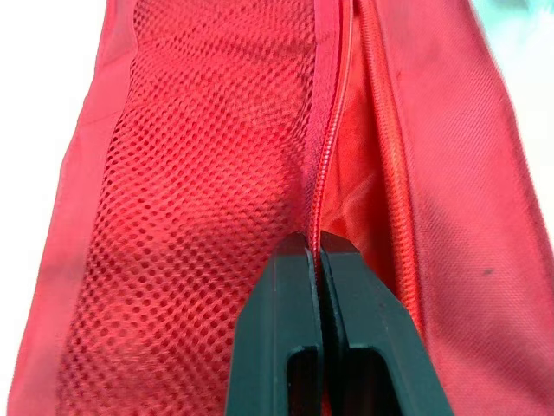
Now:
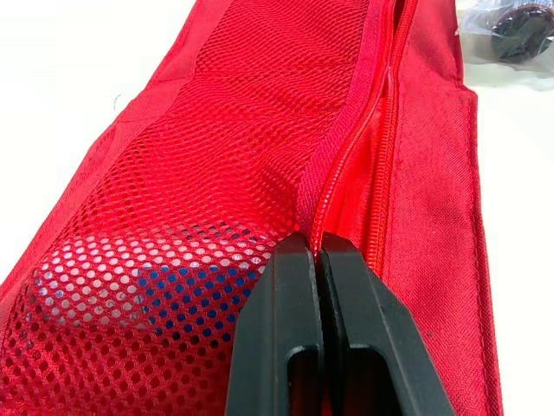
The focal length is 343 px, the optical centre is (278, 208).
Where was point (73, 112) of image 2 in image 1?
[65, 55]
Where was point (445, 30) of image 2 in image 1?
out of view
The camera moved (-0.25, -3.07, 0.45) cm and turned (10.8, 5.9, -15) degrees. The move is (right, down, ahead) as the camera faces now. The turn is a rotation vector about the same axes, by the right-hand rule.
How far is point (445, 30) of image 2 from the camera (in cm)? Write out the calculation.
In image 1: out of view, so can't triangulate
Depth ≈ 19.2 cm
